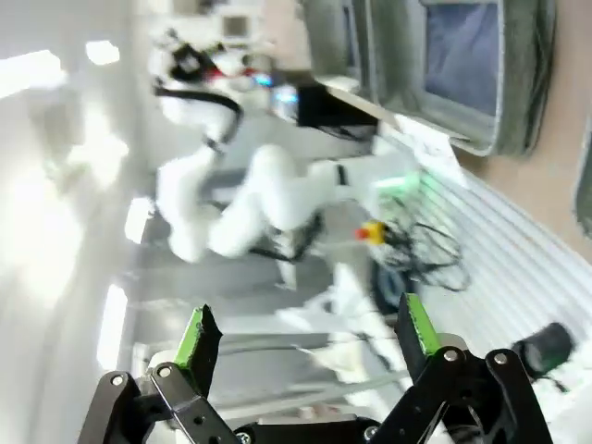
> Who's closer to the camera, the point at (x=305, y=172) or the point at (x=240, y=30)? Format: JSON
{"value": "point at (x=305, y=172)"}
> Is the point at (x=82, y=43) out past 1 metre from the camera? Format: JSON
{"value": true}
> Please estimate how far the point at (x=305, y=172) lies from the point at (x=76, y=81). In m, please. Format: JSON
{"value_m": 3.09}
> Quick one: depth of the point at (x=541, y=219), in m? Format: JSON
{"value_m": 0.34}
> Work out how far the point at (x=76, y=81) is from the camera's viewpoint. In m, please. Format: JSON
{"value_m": 2.57}
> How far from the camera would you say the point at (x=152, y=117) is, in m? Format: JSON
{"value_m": 5.16}
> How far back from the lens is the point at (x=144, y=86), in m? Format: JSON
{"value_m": 4.91}
